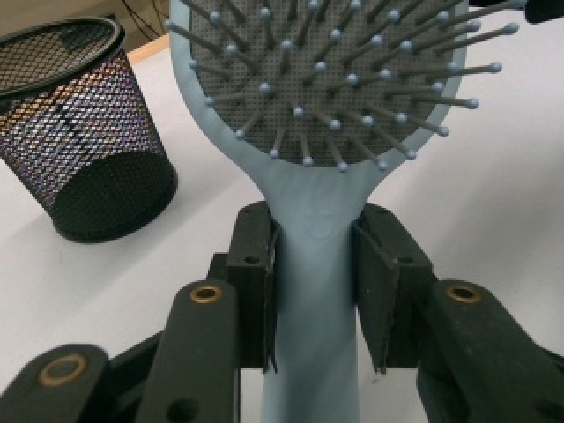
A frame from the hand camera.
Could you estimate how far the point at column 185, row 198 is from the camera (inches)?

Looks like 9.5 inches.

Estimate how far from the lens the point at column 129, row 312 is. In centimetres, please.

Estimated at 18.6 centimetres.

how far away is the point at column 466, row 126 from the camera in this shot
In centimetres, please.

It's about 25.5 centimetres away.

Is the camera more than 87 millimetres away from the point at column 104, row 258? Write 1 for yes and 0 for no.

1

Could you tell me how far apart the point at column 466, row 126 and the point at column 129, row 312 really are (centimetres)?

Roughly 23.4 centimetres in a straight line.

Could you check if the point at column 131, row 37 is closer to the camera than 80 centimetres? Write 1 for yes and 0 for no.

0

